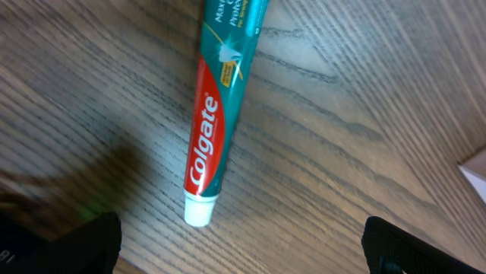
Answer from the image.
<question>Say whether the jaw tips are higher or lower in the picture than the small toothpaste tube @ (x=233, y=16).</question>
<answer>Lower.</answer>
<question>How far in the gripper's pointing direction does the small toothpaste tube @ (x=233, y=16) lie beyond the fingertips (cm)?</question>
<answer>5.2 cm.</answer>
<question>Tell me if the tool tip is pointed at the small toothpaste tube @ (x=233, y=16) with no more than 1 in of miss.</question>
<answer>No.</answer>
